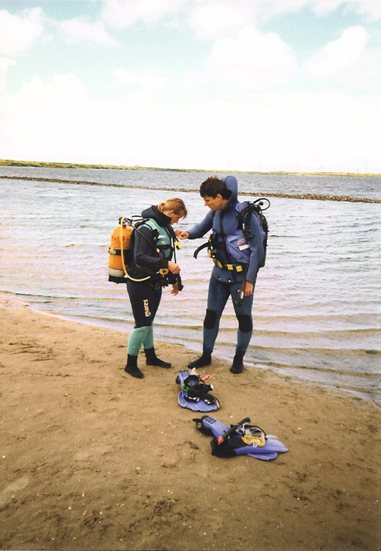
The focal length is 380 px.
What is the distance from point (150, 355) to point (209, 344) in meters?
0.86

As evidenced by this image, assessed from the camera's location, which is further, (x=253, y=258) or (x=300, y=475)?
(x=253, y=258)

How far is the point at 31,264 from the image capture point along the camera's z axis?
38.5ft

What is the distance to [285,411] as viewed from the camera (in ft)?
14.8

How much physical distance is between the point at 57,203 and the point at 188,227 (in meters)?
15.1

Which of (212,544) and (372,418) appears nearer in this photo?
(212,544)

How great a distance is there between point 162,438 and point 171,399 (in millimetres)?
814

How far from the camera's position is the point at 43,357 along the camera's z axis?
17.6 feet

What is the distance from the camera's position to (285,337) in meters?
6.95

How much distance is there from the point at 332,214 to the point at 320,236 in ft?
45.8

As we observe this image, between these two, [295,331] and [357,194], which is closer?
[295,331]

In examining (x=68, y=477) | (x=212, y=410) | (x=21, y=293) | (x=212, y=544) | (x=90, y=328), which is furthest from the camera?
(x=21, y=293)

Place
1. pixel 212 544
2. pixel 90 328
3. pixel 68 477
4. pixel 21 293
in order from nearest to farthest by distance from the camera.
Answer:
pixel 212 544
pixel 68 477
pixel 90 328
pixel 21 293

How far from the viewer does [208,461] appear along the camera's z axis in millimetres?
3479

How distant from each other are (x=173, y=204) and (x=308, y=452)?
10.1 feet

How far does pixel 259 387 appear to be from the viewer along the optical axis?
5.07 m

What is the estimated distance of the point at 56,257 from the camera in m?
12.8

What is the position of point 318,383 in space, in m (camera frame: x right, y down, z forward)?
(1.80, 1.51, 5.36)

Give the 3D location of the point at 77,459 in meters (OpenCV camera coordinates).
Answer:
(-0.99, 1.62, 3.37)

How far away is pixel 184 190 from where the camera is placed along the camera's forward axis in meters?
67.2

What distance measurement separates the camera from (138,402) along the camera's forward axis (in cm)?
440

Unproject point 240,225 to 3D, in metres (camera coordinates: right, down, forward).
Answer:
(0.64, -0.63, 4.89)

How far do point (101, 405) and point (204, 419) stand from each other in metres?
1.17
